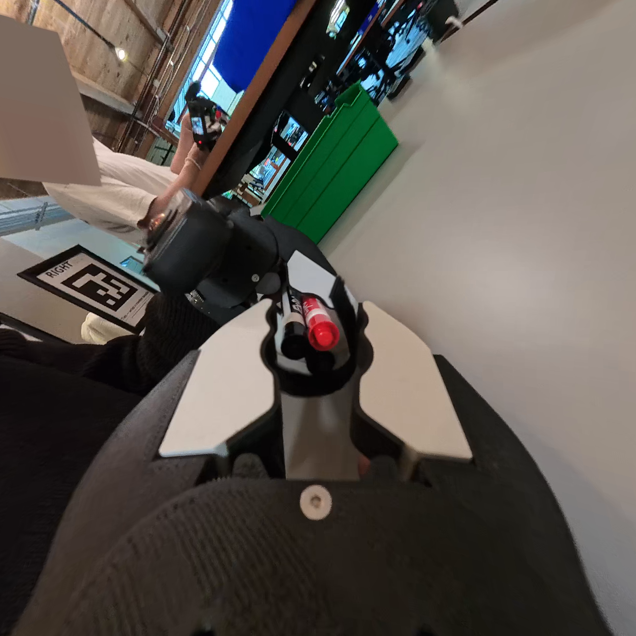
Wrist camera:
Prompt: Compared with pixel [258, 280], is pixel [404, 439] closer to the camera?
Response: Yes

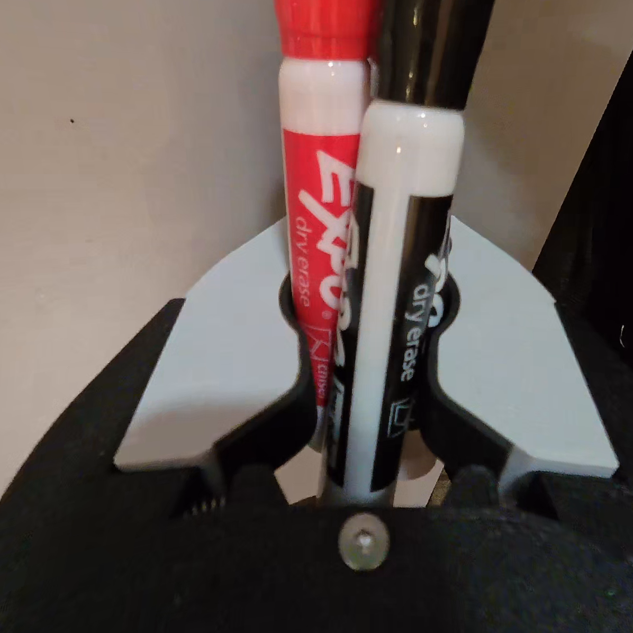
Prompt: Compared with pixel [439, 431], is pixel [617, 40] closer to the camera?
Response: No

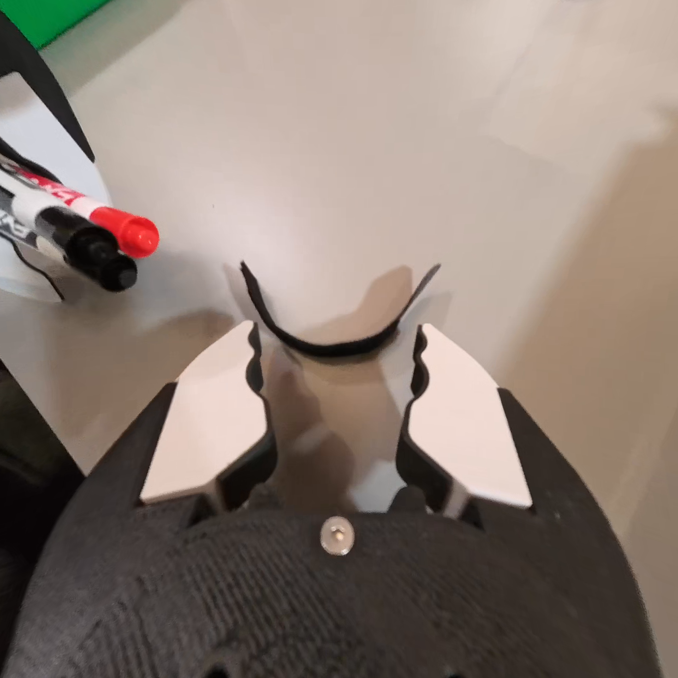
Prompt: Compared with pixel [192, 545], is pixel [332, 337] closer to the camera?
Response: No

